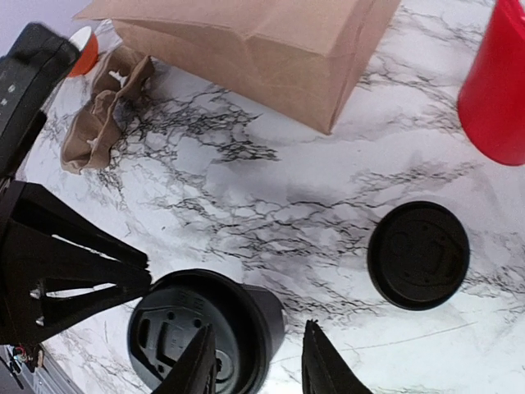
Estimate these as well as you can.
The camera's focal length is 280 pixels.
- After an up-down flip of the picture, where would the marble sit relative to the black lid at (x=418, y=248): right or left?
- Left
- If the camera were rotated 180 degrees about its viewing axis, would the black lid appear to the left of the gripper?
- Yes
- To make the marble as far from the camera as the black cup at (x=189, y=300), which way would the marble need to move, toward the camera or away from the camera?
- Toward the camera
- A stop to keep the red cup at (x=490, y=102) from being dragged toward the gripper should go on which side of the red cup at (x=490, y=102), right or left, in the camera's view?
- Left
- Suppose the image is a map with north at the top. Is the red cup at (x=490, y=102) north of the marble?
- Yes
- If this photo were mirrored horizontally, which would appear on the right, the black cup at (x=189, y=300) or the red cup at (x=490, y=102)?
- The black cup
